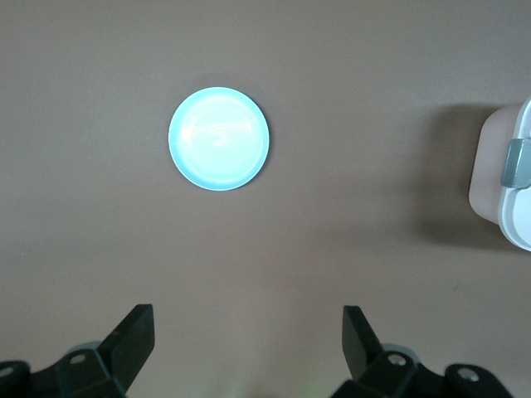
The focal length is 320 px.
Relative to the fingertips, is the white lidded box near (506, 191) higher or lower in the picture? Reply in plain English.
In the picture, the white lidded box near (506, 191) appears higher than the fingertips.
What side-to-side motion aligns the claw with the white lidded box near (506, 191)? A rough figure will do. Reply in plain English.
Best guess: 33 cm to the right.
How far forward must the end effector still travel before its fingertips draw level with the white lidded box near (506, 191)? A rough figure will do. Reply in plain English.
28 cm forward.
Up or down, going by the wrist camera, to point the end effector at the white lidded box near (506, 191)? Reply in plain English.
The answer is up.
